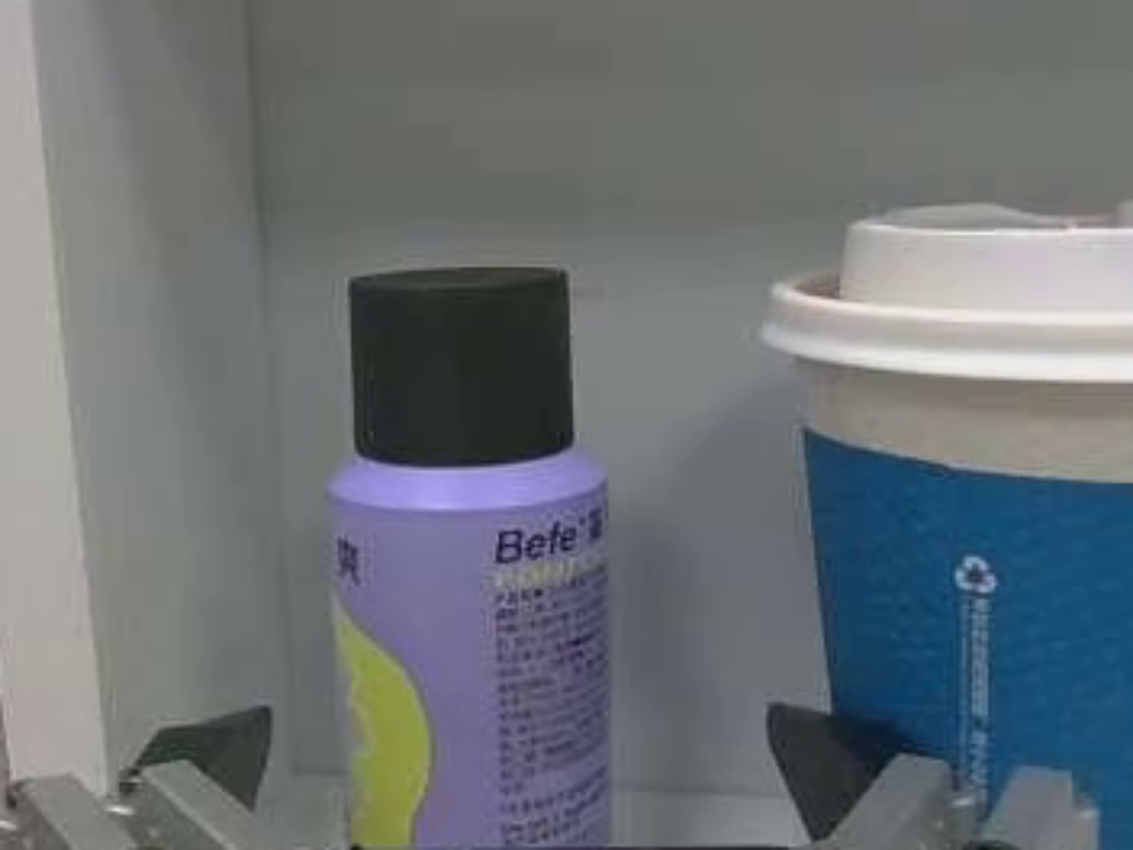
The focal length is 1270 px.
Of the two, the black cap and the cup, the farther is the black cap.
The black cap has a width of 1.3 in.
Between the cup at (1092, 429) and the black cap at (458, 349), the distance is 3.3 in.
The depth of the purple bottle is 7.2 in.
